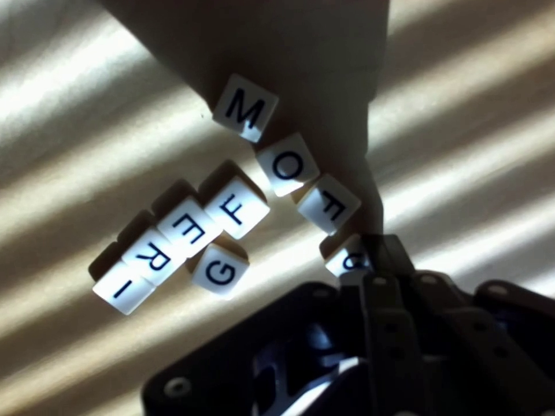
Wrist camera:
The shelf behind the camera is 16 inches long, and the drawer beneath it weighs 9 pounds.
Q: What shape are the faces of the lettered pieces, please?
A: Roughly square.
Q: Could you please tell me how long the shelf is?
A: 16 inches.
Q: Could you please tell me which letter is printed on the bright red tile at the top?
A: The tile at the top is white rather than red, and it shows the letter M.
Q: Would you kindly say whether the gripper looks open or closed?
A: It looks closed or nearly closed.
Q: Say the depth of point 212,233.
A: 16.5 centimetres
Q: I'm wondering how far point 527,234 is from the partly hidden tile at pixel 350,257.
A: 7.6 centimetres
Q: quick q: point 528,86 under 9 centimetres from the cam?
A: no
Q: Guess how far the partly hidden tile at pixel 350,257 is from the lens.
A: 16.8 centimetres
